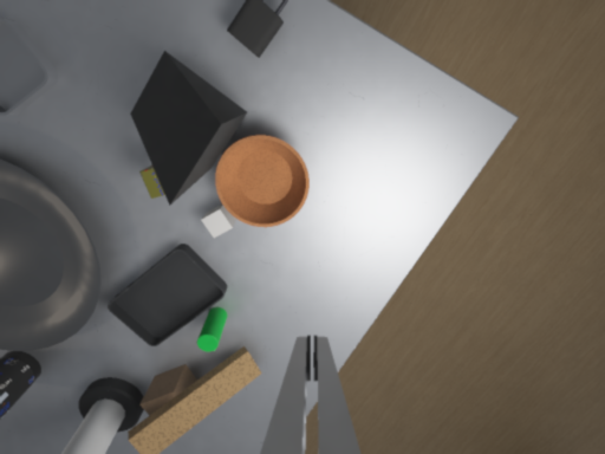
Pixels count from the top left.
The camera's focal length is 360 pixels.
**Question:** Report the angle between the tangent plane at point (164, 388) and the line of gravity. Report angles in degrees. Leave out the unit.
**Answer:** 1

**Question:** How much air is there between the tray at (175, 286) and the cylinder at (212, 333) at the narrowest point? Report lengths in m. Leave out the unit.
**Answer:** 0.008

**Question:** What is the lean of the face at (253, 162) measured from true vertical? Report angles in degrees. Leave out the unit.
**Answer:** 90

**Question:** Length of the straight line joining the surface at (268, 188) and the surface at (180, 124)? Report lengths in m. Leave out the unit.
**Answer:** 0.135

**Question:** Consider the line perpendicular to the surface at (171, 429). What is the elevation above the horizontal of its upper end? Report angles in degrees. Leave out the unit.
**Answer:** 61

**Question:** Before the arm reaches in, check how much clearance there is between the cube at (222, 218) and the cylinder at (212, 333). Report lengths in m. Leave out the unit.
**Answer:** 0.112

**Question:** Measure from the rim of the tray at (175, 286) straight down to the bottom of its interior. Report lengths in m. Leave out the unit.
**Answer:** 0.016

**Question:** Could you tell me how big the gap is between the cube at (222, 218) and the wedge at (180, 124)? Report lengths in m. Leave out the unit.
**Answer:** 0.043

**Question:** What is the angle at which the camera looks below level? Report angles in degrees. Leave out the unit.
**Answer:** 69

